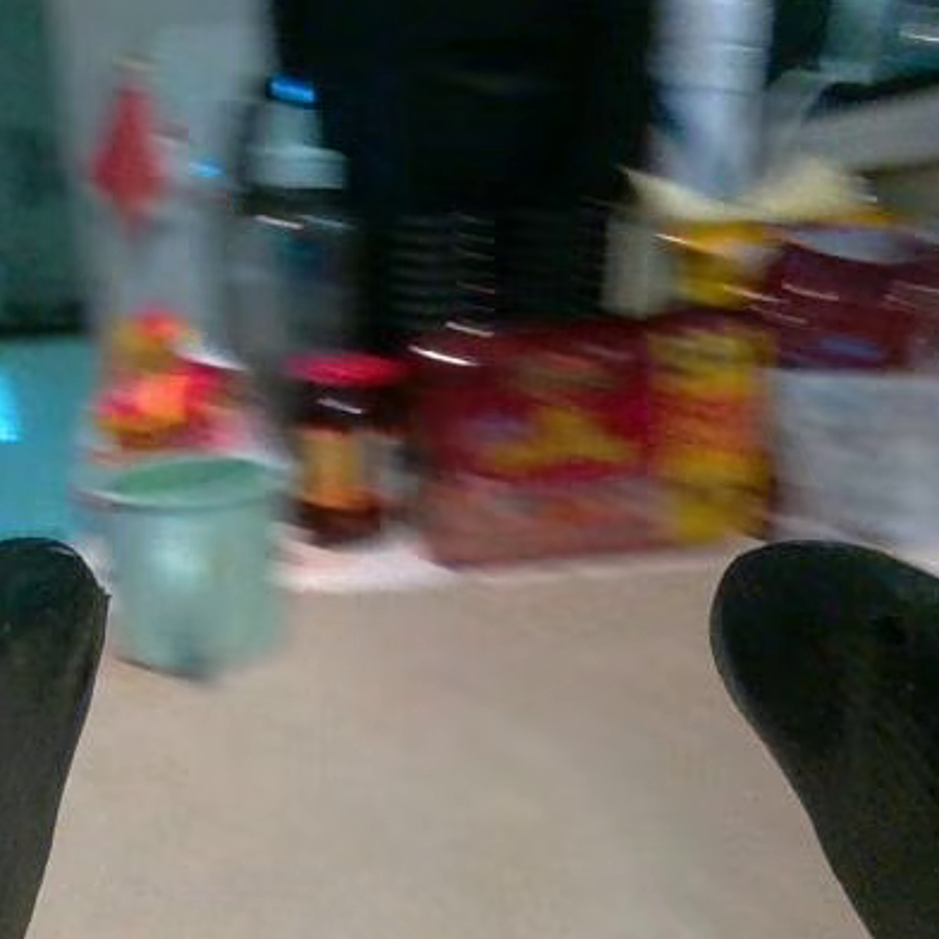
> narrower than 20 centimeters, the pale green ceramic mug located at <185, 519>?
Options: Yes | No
Yes
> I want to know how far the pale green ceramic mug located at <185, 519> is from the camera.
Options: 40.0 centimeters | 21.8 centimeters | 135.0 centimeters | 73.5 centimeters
40.0 centimeters
